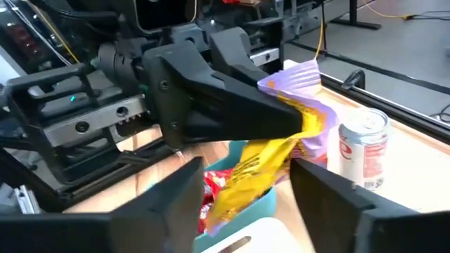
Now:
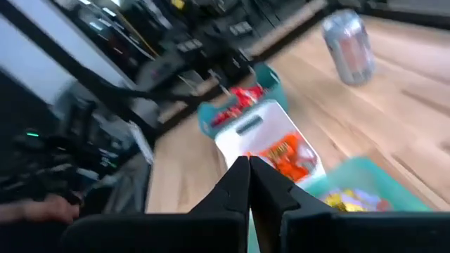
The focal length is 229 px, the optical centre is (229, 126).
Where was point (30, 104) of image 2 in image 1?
out of view
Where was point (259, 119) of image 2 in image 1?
[247, 239]
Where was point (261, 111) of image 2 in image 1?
[253, 229]
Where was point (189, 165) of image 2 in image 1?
out of view
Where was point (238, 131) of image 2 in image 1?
out of view
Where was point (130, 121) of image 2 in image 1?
[19, 183]
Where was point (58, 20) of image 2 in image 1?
out of view
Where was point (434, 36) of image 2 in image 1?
[439, 147]
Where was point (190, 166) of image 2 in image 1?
out of view
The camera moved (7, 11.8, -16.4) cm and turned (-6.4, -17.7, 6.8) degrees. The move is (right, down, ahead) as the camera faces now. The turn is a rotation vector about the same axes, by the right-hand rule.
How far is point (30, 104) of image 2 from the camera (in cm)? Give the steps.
Same point in image 1: out of view, so can't triangulate
Estimated depth ≈ 202.6 cm
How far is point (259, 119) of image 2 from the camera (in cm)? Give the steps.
Same point in image 1: (247, 239)
Lens distortion: small
Without the rotation = (247, 239) rotated by (6.4, 17.7, -6.8) degrees = (332, 209)
Disparity in y = 209 - 119 = 90 px
Pixels from centre = 209 - 126 = 83 px
Depth = (focal length × move down - pixels from centre × move ahead) / disparity = (229 × 11.8 - 83 × (-16.4)) / 90 = (2702.2 - (-1361.2)) / 90 = 4063.4 / 90 = 45.1 cm
